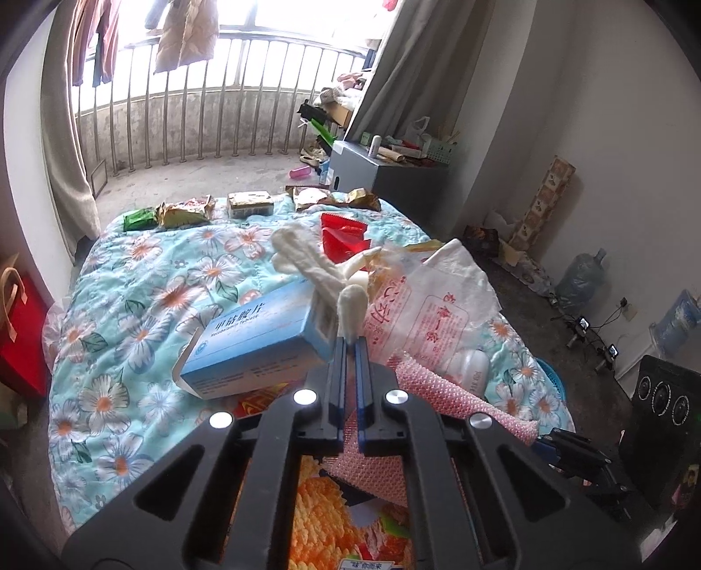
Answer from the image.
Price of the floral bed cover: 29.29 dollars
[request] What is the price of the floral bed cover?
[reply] 29.29 dollars
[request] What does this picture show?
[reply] A gripper reaches over a bed with a floral cover and an assortment of packages on it, in a room that opens onto a bright balcony area.
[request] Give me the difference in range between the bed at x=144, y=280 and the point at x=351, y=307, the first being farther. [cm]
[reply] 12 centimetres
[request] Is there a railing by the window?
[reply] Yes, a metal railing runs along the window area.
